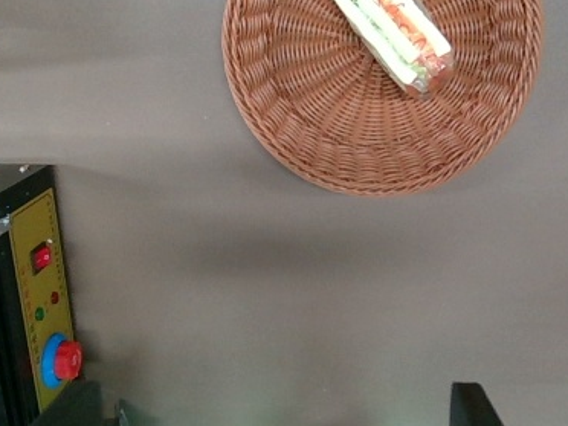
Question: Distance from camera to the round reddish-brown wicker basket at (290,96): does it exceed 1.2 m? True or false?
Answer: False.

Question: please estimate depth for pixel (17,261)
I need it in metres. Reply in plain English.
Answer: Roughly 0.589 m from the viewpoint.

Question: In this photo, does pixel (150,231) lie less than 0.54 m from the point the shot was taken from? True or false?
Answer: False.

